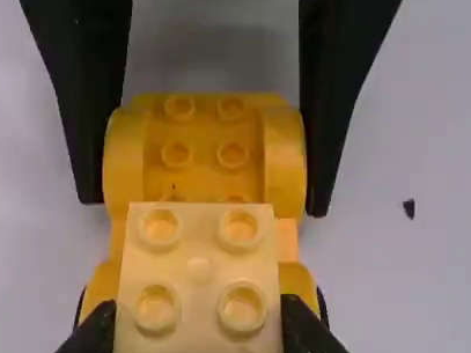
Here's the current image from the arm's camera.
Operator: How far away from the fingertips is the light yellow block seen at (x=199, y=335), in cm? Leave out the unit.
Robot: 1.0
